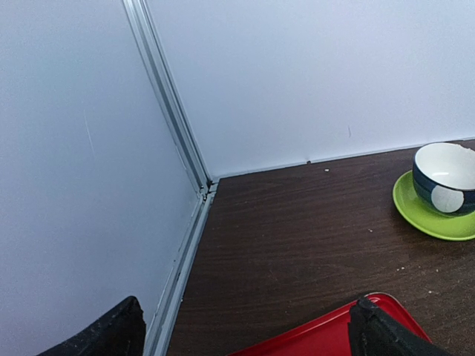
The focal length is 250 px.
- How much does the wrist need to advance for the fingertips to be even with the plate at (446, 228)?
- About 0.130 m.
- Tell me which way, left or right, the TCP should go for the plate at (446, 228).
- Right.
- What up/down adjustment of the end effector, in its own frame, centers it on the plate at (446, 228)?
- Down: 0.056 m.
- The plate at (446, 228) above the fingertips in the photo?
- Yes.
